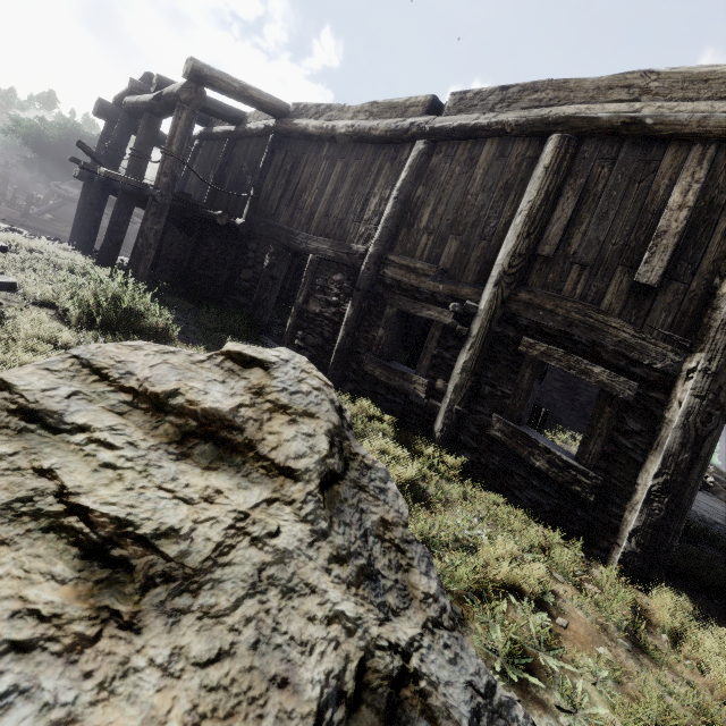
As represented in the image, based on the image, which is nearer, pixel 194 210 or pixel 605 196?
pixel 605 196

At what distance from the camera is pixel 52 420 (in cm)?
107

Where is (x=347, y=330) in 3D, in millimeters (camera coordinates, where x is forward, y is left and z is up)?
(6734, 284, 600)

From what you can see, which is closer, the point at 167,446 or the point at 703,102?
the point at 167,446

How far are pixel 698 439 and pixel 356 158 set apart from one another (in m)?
7.20

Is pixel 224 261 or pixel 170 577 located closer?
pixel 170 577

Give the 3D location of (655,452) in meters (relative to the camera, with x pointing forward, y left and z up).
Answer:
(3.89, -3.13, -0.95)

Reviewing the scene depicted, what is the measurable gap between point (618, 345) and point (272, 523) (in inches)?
180

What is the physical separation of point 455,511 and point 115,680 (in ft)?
12.5

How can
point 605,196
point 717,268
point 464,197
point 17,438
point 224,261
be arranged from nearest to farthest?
1. point 17,438
2. point 717,268
3. point 605,196
4. point 464,197
5. point 224,261

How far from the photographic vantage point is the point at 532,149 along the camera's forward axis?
17.1ft

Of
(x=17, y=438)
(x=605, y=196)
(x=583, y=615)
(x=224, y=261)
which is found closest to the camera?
(x=17, y=438)

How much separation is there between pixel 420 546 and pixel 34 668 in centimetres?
103

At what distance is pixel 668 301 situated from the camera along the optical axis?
402cm

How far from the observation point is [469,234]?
566 centimetres

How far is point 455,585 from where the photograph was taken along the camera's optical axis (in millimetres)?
2863

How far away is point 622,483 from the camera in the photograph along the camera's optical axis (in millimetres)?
4074

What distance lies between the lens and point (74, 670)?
687mm

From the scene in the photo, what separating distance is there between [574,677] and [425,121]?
7.48 meters

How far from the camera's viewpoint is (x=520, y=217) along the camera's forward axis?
5.07 meters

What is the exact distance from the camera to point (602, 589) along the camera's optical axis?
3.60 metres

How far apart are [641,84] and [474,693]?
21.0ft

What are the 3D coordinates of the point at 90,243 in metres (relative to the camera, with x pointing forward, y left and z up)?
(11.23, 8.44, 3.70)
